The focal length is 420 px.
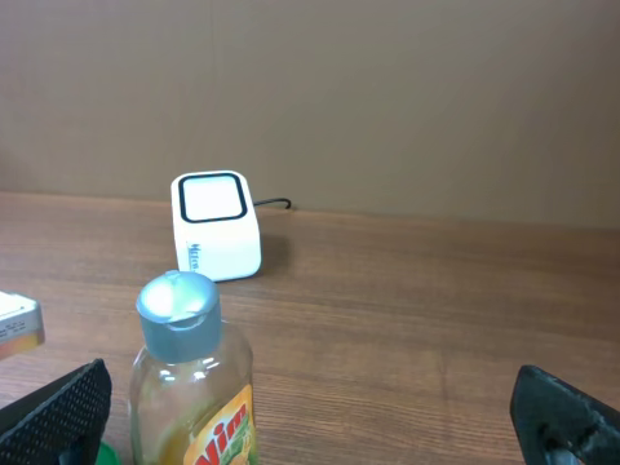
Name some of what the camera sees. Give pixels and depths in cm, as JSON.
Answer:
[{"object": "scanner", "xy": [216, 226], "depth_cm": 45.0}, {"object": "yellow bottle", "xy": [193, 375], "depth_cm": 16.3}]

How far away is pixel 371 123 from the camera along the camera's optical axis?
1.846 feet

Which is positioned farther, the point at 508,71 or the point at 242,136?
the point at 242,136

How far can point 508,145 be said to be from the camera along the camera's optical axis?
0.549 metres

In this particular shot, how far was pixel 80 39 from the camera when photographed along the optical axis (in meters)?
0.569

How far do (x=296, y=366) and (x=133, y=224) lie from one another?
36.0 centimetres

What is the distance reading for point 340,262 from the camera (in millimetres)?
501

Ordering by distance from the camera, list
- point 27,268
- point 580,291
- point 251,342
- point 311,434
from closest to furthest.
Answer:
point 311,434, point 251,342, point 580,291, point 27,268

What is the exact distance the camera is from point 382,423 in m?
0.301

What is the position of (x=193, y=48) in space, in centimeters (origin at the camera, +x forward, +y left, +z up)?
(55.3, 15.5, 24.4)

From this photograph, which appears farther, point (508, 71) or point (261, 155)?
point (261, 155)

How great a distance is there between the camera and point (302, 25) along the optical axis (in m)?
0.520

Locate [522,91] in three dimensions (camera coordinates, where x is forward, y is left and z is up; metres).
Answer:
(0.516, -0.264, 0.176)

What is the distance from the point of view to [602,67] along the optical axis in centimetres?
49.1

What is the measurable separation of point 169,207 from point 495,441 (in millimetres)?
528

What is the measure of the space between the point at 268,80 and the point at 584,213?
471 mm

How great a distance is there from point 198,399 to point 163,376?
16mm

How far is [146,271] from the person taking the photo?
48.0cm
